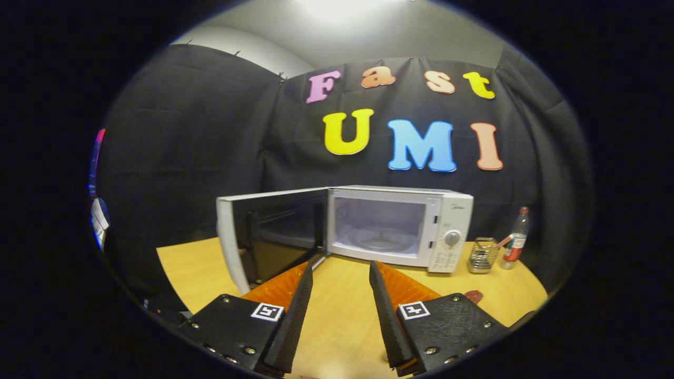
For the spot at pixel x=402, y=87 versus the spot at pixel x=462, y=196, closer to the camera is the spot at pixel x=462, y=196.
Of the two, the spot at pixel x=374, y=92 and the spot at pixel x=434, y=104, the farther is the spot at pixel x=374, y=92.
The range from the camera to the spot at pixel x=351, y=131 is 87.7 cm.
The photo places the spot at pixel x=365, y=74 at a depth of 85.1 cm.
